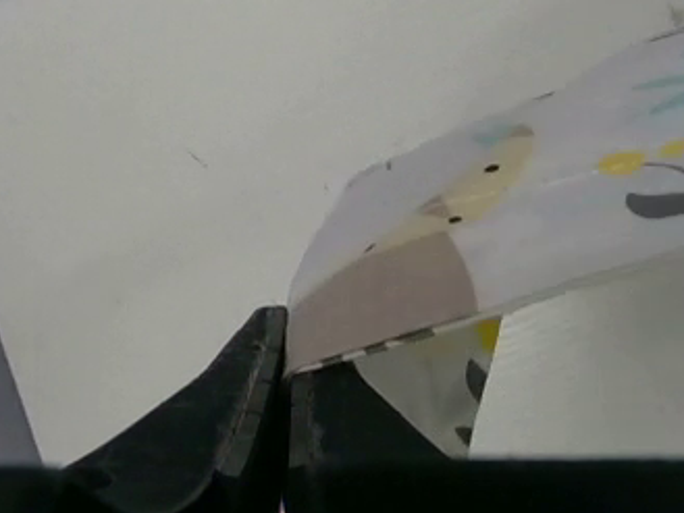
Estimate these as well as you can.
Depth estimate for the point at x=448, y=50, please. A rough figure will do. 47 cm
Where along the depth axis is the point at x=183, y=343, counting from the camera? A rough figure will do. 53 cm
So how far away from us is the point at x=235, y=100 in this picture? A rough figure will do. 52 cm
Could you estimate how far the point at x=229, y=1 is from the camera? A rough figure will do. 53 cm
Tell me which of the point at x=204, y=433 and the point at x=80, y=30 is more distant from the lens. the point at x=80, y=30
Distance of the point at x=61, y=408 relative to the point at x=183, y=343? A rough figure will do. 11 cm
